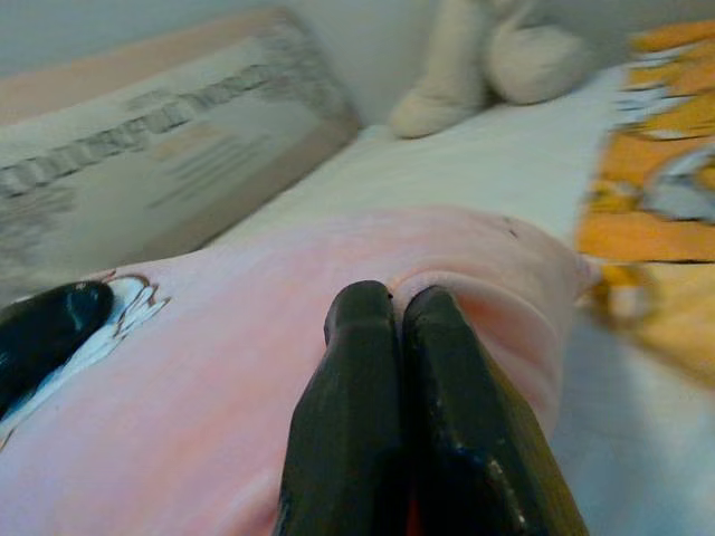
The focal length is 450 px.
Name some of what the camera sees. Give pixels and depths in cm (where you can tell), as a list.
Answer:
- pink cloth [222, 369]
- headboard [146, 166]: 94.9 cm

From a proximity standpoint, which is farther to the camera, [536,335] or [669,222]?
[669,222]

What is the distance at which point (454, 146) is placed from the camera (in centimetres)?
94.5

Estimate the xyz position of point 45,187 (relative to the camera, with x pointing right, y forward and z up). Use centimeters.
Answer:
(-58.7, 84.9, 14.5)

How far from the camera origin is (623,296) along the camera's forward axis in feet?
1.176

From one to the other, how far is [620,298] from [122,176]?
2.986 feet

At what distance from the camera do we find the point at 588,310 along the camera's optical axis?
379 mm

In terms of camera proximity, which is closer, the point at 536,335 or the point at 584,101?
the point at 536,335

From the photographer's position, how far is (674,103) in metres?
0.683

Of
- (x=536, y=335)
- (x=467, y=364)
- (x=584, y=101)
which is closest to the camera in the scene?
(x=467, y=364)

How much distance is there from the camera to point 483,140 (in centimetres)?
90.7

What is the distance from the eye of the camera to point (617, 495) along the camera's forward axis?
0.258m

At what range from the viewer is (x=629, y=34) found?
967 mm

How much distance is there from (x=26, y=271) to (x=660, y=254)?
931 mm

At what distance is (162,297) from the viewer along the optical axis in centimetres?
20.0

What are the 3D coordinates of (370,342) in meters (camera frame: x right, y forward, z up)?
(0.002, 0.072, -0.012)

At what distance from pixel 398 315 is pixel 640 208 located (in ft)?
1.585

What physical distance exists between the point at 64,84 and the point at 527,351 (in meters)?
1.085
